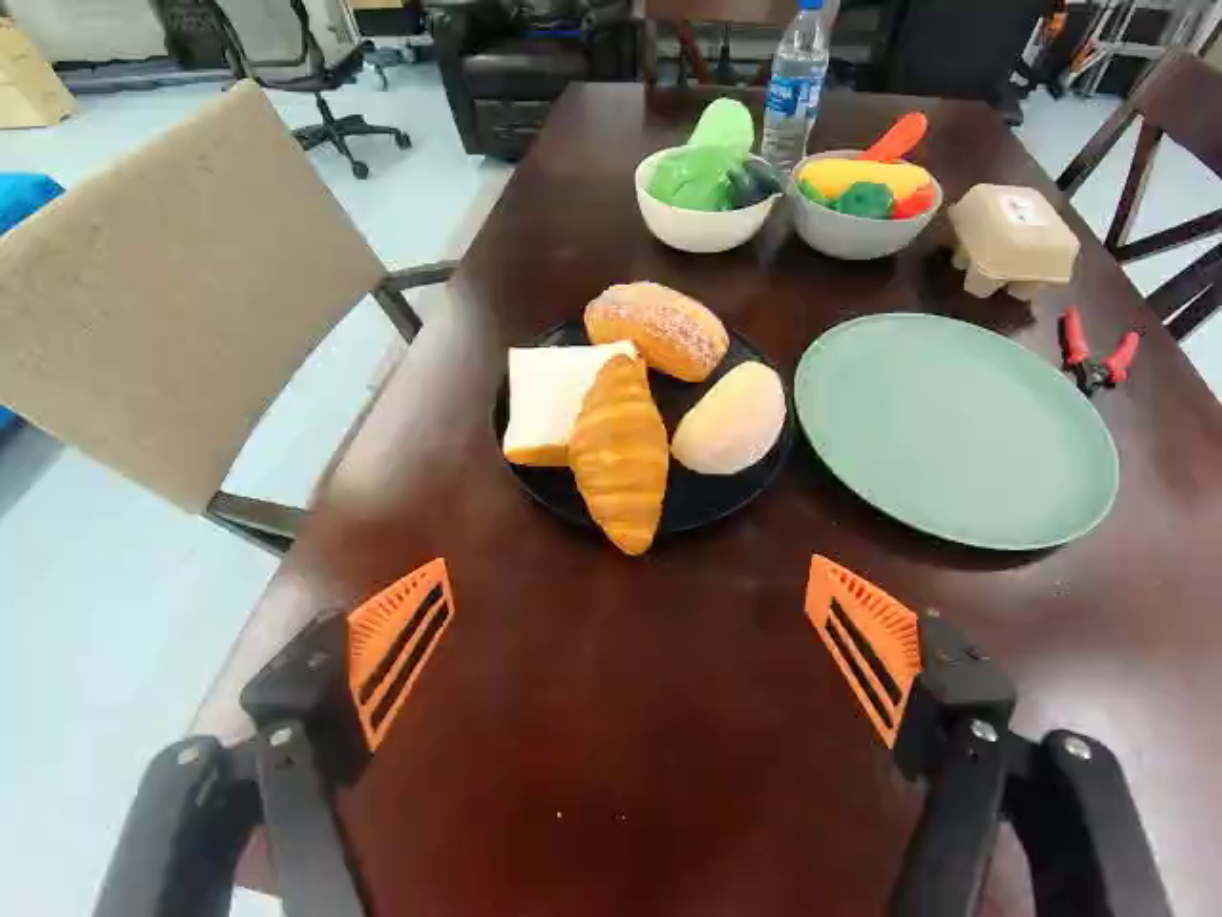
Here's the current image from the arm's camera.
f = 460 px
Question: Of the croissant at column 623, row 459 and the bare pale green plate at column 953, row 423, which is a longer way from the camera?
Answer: the bare pale green plate

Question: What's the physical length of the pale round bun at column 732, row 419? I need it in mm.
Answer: ~101 mm

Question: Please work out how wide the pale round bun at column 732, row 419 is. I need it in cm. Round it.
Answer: ~6 cm

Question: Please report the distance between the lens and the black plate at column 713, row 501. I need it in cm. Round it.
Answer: ~35 cm

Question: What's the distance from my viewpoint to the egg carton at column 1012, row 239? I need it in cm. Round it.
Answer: ~45 cm

